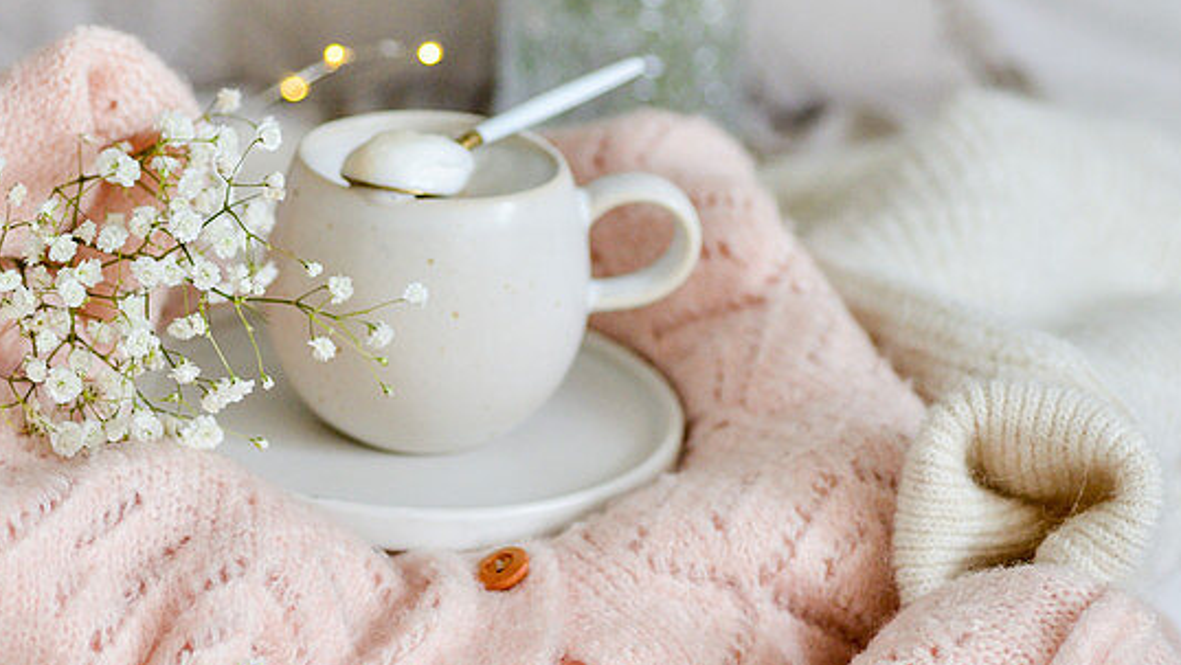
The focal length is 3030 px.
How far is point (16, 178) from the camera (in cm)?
90.6
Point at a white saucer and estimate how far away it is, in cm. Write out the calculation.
Pixel: (490, 479)
Endpoints: (220, 451), (679, 437)
Span in pixels = sqrt((679 - 220)**2 + (451 - 437)**2) = 459 px
Real span ~ 14.4 cm
Depth = focal length * real span / span in pixels = 3030 * 14.4 / 459 = 95.1 cm
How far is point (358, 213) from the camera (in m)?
0.92
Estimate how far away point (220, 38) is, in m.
1.36
